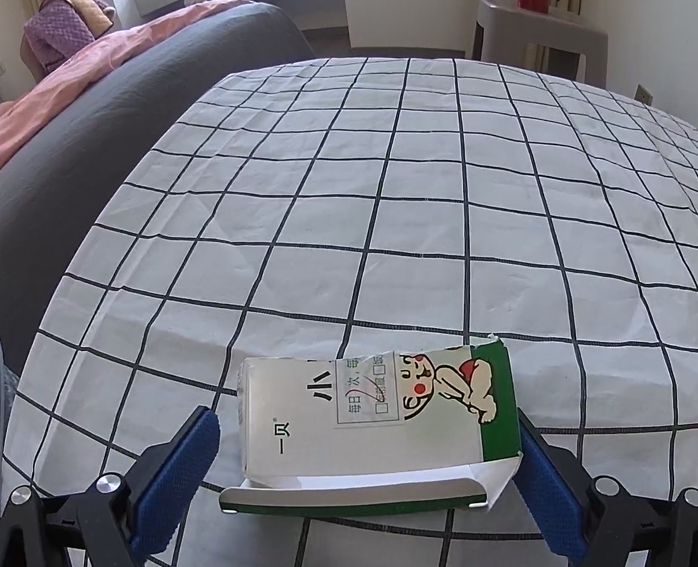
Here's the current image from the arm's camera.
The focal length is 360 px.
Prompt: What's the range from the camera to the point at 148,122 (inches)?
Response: 18.5

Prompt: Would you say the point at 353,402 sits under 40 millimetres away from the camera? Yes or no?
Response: no

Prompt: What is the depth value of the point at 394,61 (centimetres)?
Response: 32.3

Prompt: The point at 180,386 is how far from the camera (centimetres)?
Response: 13.4

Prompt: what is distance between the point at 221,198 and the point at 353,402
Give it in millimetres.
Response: 159

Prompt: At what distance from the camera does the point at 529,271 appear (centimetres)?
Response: 14.7

